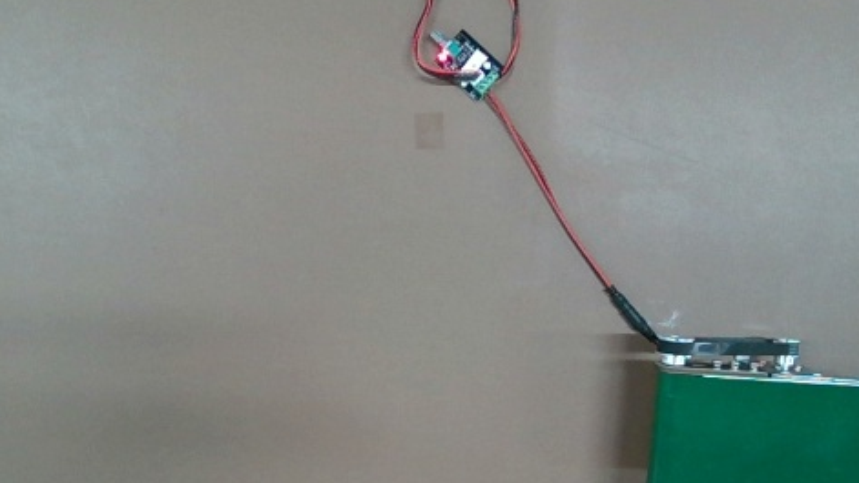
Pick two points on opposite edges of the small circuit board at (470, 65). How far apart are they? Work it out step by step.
Real span ≈ 5.3 cm
Edges: (445, 40), (491, 86)
Span in the image = √((491 − 445)² + (86 − 40)²) = 65 px
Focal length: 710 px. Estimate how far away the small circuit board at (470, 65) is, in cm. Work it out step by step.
Depth = focal length × real span ÷ span in the image = 710 × 5.3 ÷ 65 = 57.9 cm
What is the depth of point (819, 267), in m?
0.59
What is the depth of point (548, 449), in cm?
61.5
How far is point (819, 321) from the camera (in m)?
0.60
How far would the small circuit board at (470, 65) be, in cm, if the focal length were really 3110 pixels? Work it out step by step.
Depth = focal length × real span ÷ span in the image = 3110 × 5.3 ÷ 65 = 253.6 cm
